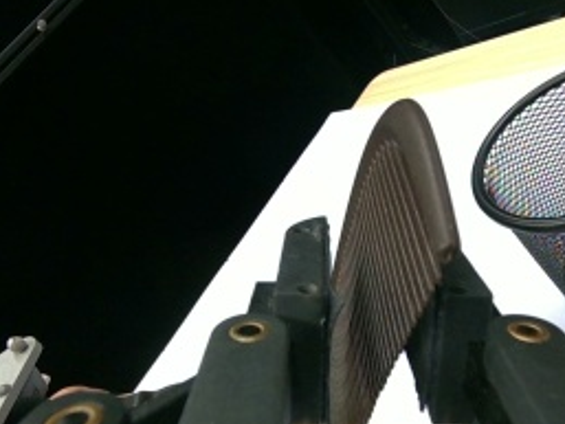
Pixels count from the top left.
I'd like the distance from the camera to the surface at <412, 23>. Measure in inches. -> Approx. 58.0 in
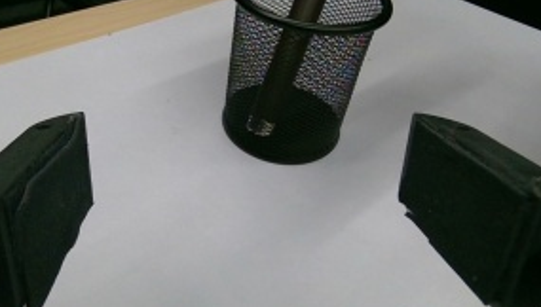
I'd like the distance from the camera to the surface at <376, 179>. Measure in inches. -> Approx. 10.8 in
